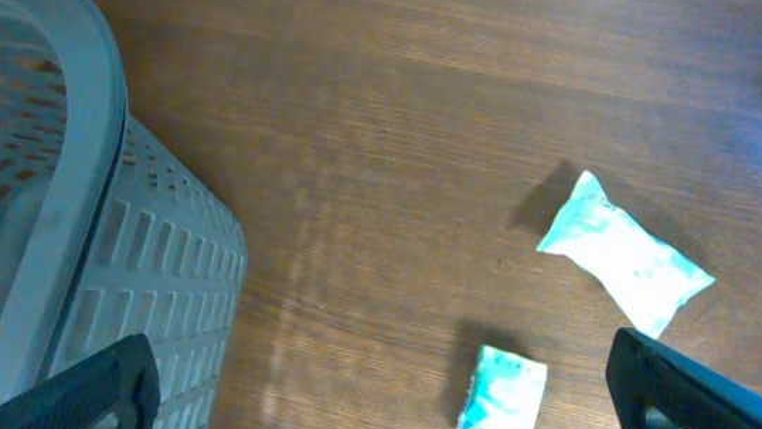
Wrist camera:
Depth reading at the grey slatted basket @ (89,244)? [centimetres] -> It's 15.3 centimeters away.
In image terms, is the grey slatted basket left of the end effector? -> yep
